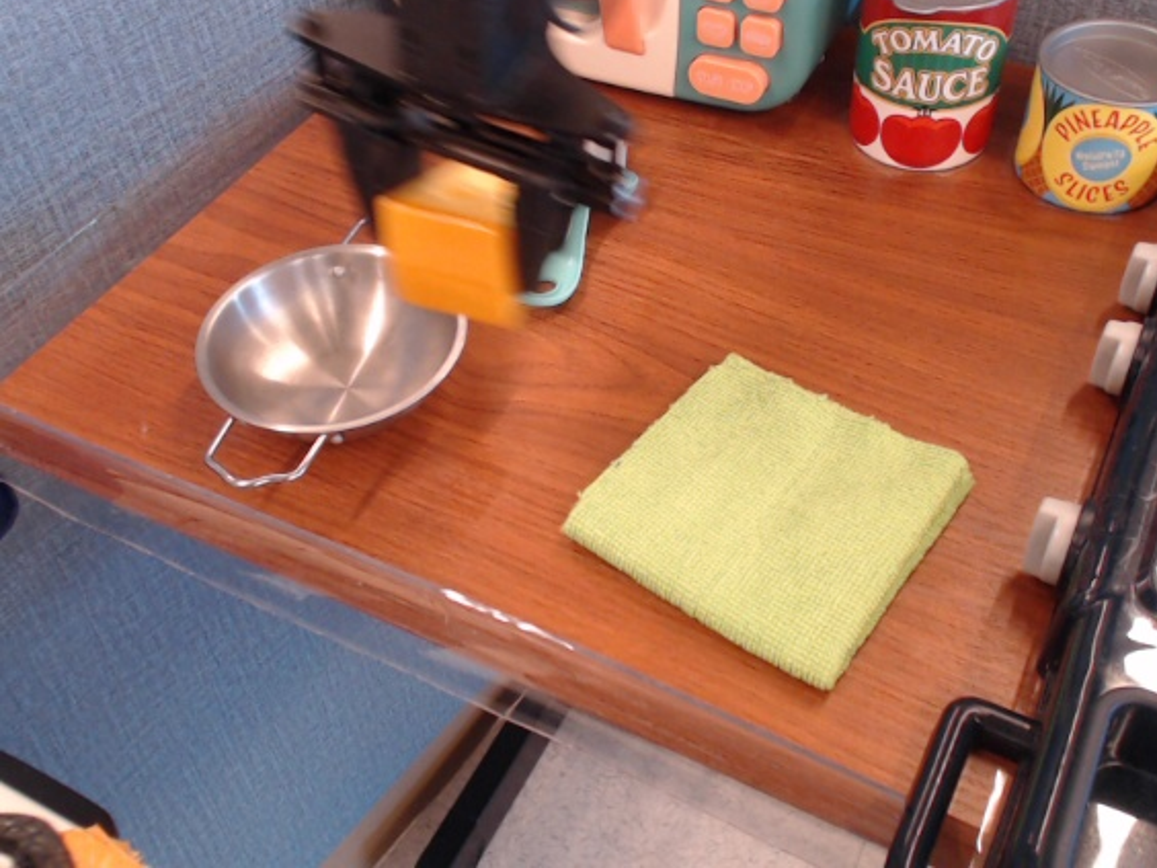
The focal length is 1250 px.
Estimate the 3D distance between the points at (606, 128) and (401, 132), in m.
0.07
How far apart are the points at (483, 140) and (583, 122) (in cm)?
3.6
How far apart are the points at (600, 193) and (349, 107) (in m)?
0.08
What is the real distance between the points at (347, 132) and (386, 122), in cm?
1.1
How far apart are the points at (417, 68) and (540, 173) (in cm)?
4.2
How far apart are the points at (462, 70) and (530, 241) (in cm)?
5.4
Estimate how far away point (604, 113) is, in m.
0.34
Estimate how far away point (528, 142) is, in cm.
35.3
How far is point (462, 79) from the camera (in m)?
0.33
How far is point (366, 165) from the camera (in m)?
0.36
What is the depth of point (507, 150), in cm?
35.0
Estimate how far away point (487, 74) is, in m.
0.33
